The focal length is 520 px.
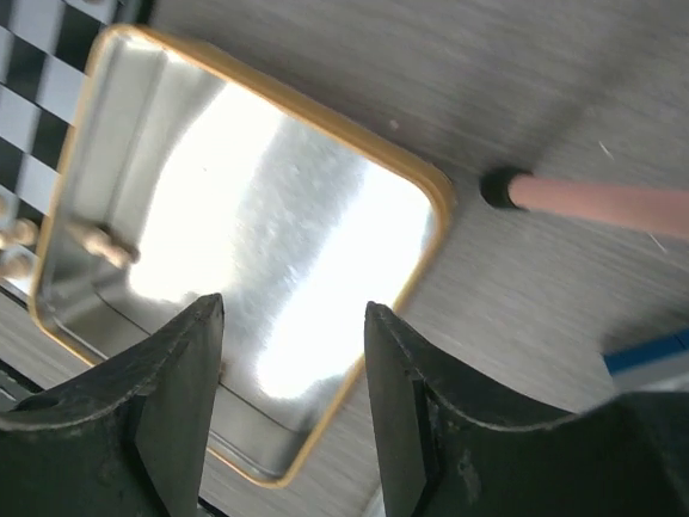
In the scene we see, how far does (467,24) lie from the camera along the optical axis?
0.240m

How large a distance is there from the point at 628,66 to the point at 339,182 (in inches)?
5.42

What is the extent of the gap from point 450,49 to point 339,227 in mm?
102

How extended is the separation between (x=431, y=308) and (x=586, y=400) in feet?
0.289

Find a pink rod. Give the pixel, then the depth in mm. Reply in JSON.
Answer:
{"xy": [651, 209], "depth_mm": 153}

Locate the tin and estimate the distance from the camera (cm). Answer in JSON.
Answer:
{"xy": [437, 197], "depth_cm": 21.6}

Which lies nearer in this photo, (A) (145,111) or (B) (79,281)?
(A) (145,111)

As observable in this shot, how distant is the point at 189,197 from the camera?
30.1 centimetres

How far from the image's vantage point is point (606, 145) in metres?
0.238

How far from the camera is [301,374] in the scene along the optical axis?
30.9 centimetres

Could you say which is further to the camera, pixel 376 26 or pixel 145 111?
pixel 145 111

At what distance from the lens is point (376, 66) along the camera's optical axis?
0.256m

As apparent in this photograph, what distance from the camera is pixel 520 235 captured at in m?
0.258

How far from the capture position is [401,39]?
249 mm

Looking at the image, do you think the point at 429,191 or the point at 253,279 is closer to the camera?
the point at 429,191

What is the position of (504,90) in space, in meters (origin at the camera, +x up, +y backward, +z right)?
(0.078, -0.243, 0.073)

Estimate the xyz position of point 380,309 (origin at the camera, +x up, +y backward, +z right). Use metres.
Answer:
(-0.013, -0.134, 0.009)

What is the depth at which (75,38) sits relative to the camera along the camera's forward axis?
28.0 cm

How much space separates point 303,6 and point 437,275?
0.503 feet
